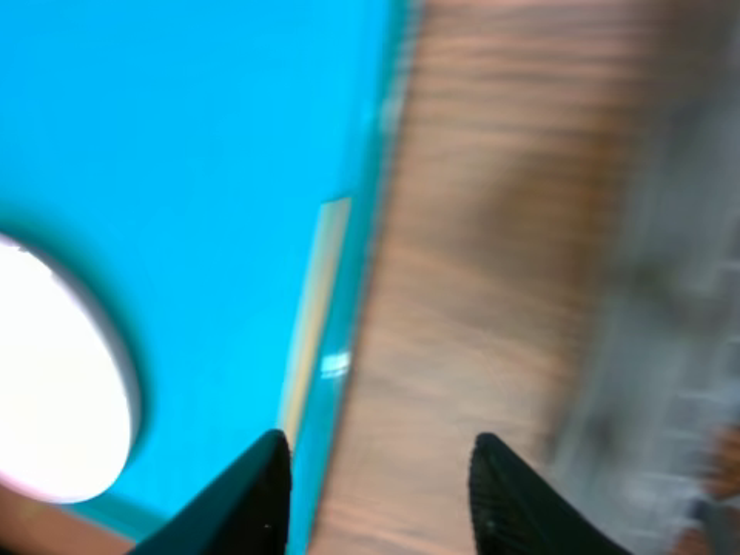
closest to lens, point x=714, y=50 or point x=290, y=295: point x=714, y=50
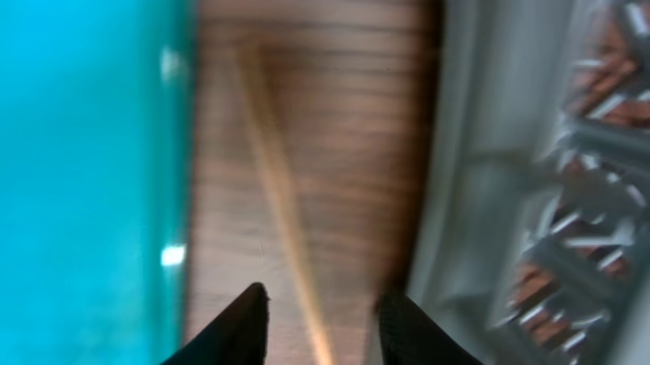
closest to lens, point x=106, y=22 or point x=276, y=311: point x=106, y=22
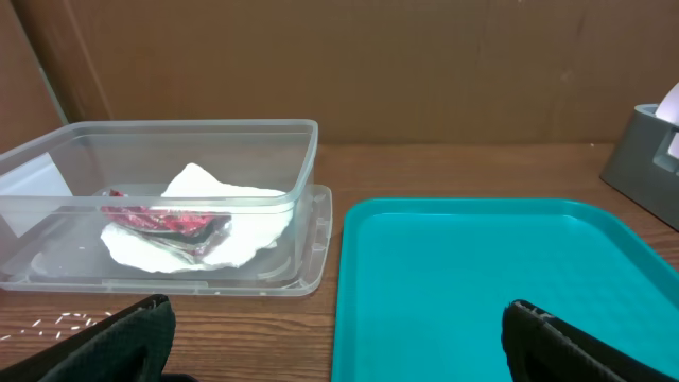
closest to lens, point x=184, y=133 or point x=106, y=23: point x=184, y=133
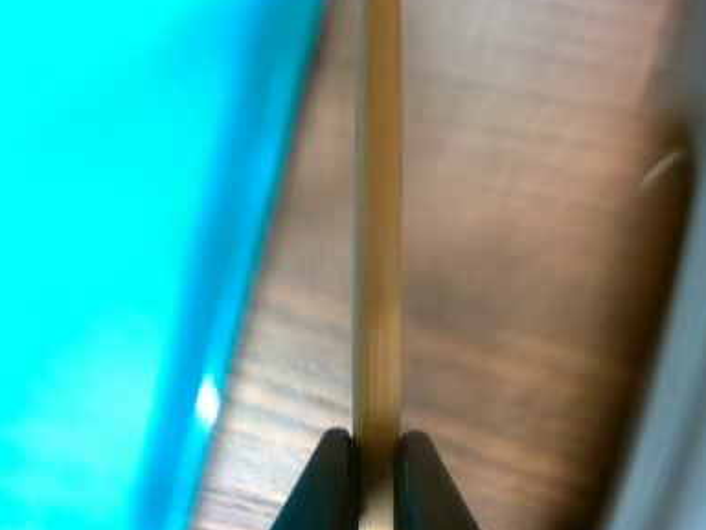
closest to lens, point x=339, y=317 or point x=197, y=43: point x=197, y=43
